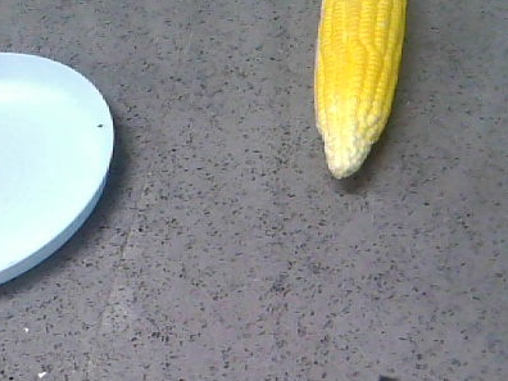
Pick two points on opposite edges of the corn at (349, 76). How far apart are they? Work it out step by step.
Real span ≈ 4.4 cm
Edge pixels: (315, 73), (395, 82)
Span in pixels = √((395 - 315)² + (82 - 73)²) = 81 px
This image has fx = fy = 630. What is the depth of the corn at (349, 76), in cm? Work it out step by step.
Depth = focal length × real span / span in pixels = 630 × 4.4 / 81 = 34.2 cm
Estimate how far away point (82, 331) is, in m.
0.310
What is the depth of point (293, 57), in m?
0.415
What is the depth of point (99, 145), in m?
0.368
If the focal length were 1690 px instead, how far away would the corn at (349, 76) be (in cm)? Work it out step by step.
Depth = focal length × real span / span in pixels = 1690 × 4.4 / 81 = 91.8 cm
